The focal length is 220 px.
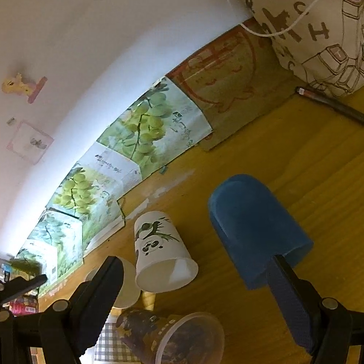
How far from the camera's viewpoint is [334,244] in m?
0.17

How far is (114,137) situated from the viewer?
359 mm

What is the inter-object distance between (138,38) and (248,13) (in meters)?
0.16

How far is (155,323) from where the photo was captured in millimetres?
185

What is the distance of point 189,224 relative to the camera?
29.3cm

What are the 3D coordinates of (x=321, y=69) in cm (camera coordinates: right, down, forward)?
(15.9, -13.7, 20.2)

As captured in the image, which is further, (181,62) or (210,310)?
(181,62)

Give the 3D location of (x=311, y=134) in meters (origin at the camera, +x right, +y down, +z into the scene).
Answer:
(0.154, -0.060, 0.234)

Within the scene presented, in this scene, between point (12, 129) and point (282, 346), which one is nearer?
point (282, 346)

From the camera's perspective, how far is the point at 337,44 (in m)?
0.16

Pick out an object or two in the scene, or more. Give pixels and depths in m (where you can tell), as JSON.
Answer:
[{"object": "dark patterned clear cup", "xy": [174, 344]}, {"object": "printed fabric bag", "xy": [334, 24]}, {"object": "white panda-print cup", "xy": [161, 250], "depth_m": 0.225}, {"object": "blue cup", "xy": [256, 229], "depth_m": 0.174}, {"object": "black pen", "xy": [334, 104], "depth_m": 0.218}]

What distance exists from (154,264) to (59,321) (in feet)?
0.54

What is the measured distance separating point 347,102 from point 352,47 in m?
0.07

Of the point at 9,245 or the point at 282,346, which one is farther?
the point at 9,245

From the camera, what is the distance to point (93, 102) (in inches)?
12.00

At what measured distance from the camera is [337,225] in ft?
0.58

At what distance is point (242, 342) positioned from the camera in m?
0.18

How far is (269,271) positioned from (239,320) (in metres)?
0.13
